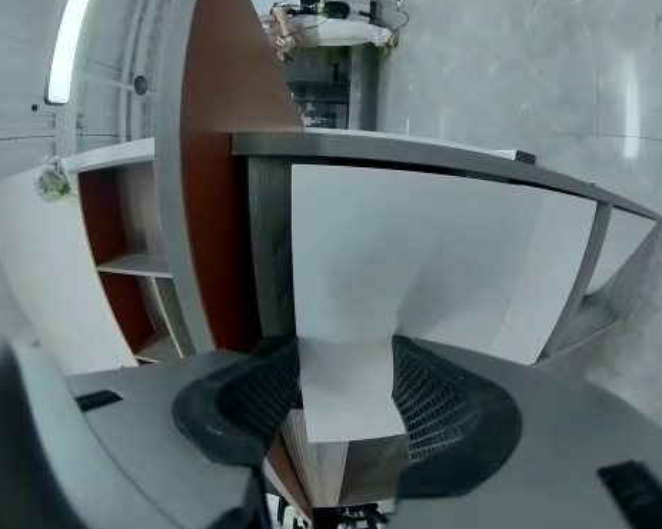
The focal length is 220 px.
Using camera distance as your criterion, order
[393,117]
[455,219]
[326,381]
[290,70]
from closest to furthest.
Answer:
[455,219] < [326,381] < [393,117] < [290,70]

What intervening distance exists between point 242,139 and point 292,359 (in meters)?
0.108

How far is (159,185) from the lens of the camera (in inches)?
2.72

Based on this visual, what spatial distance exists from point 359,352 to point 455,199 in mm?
89

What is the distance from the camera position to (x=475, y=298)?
102 millimetres

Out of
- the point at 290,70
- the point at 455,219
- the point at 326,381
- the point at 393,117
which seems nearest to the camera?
the point at 455,219

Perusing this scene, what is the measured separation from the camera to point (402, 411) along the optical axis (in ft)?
0.317

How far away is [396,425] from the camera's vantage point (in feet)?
0.454

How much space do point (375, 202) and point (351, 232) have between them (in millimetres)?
16

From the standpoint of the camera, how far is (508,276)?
3.85 inches

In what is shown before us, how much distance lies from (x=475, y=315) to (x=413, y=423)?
65mm

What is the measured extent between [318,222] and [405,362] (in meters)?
0.073

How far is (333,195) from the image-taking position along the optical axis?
8.3cm

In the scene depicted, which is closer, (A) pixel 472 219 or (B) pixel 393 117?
(A) pixel 472 219

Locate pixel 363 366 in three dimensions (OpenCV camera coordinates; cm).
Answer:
(1.8, 5.7, 11.6)

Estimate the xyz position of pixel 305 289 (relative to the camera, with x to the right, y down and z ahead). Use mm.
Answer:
(-12, 12, 99)

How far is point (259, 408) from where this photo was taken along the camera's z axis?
3.01 inches

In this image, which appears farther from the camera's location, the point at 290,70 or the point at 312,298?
the point at 290,70

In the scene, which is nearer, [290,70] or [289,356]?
[289,356]

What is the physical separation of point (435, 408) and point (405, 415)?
3.1 cm

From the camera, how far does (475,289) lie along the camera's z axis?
0.328 feet

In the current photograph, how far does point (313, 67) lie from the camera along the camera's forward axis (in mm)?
2337

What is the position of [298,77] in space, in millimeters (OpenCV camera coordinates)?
(-515, -2633, 2395)
